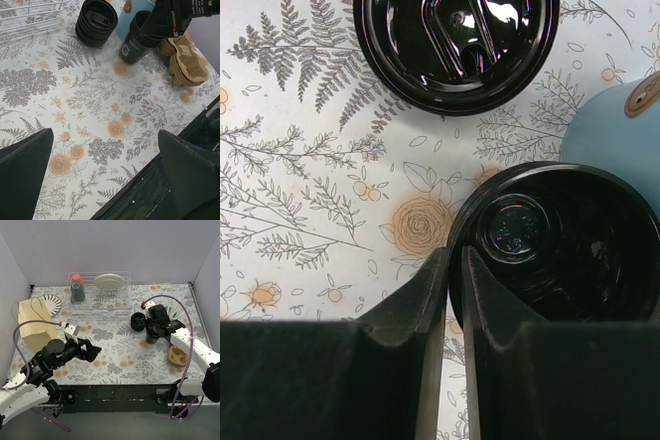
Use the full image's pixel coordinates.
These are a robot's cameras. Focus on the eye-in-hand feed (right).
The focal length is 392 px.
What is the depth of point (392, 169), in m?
0.260
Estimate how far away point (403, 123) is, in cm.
25.6
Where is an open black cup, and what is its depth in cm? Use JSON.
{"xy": [568, 241], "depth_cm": 20.3}
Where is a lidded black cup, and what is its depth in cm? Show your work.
Pixel: (457, 29)
Endpoints: (359, 40), (553, 40)
Size in pixels = 553 - 359 = 194 px
Real size ≈ 8.5 cm
Distance from the camera = focal length * real size / size in pixels = 392 * 8.5 / 194 = 17.2 cm
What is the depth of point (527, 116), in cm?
26.2
